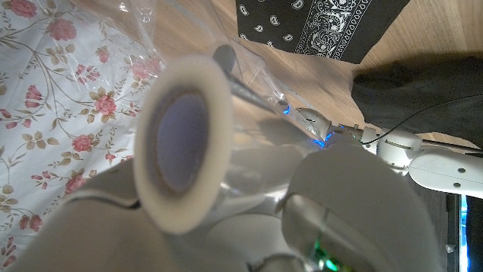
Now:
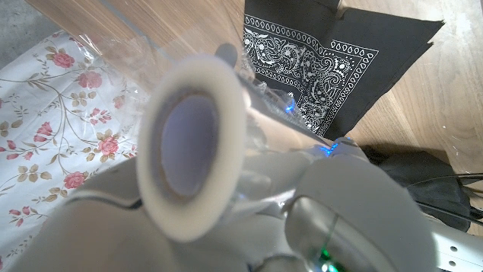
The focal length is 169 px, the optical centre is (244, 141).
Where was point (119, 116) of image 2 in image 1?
[107, 72]
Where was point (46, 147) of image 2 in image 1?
[42, 112]
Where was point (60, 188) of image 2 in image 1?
[71, 152]
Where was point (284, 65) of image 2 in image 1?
out of view
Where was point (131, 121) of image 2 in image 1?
[122, 76]
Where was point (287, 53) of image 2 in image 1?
out of view
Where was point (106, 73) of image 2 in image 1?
[78, 19]
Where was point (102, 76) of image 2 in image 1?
[74, 24]
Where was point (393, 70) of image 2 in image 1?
out of view
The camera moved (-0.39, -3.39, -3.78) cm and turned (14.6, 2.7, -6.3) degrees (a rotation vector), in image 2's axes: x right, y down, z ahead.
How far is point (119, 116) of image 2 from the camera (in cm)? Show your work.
Same point in image 1: (107, 72)
Lens distortion: small, but non-square pixels can throw off triangulation
Depth by eye ≈ 62.1 cm
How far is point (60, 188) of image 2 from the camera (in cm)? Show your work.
Same point in image 1: (71, 152)
Lens distortion: small
Corrected for the turn = (71, 152) rotated by (-14.6, -2.7, 6.3) degrees = (44, 177)
Disparity in x = 44 − 60 = -16 px
Pixels from centre = 44 − 244 = -200 px
Depth = (focal length × move right − pixels from centre × move ahead) ÷ disparity = (169 × (-0.39) − (-200) × (-3.78)) ÷ (-16) = (-65.91 − 756) ÷ (-16) = -821.91 ÷ (-16) = 51.4 cm
